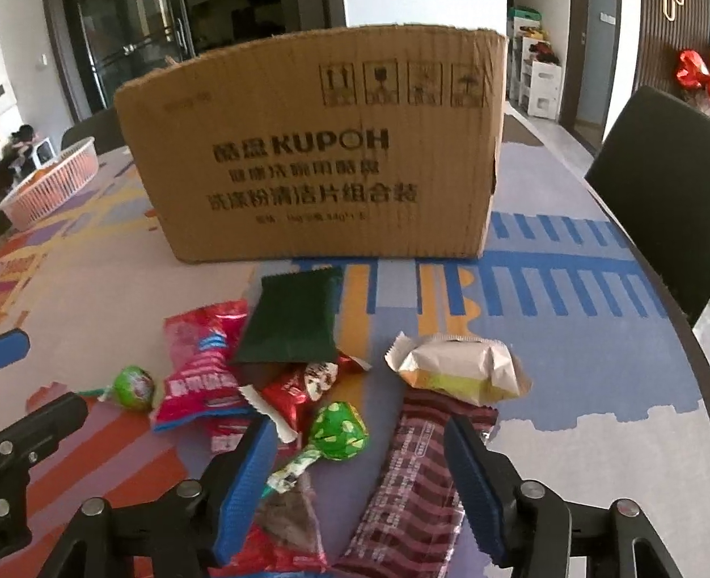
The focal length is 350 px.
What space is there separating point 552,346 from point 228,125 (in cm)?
22.3

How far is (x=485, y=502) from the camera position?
6.8cm

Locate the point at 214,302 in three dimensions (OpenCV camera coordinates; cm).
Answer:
(-9.6, 0.8, 22.7)

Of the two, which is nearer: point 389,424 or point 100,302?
point 389,424

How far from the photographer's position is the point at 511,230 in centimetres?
25.6

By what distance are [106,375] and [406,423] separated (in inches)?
7.79

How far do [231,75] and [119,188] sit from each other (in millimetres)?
420

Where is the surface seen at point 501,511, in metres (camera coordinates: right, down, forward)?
(0.033, 0.049, 0.062)

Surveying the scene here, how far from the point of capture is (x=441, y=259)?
236 mm

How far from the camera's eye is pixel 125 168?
1.697 ft

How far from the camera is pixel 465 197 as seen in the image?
19.3 cm

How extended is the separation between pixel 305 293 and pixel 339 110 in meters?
0.102

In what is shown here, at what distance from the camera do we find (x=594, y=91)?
2256 millimetres

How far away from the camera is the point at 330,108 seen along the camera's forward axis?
0.540 ft

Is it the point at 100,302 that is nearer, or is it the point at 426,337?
the point at 426,337

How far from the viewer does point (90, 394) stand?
0.581 ft

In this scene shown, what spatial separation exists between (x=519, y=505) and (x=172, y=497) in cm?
8.3

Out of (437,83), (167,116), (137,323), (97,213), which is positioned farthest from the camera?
(97,213)

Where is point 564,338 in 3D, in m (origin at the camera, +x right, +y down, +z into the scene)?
(0.124, 0.026, 0.179)

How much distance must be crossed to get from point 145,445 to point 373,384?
0.431 feet

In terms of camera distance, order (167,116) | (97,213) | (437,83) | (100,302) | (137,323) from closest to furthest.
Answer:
(437,83)
(167,116)
(137,323)
(100,302)
(97,213)

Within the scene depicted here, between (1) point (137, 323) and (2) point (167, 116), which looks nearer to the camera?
(2) point (167, 116)

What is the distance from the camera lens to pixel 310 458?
128 mm
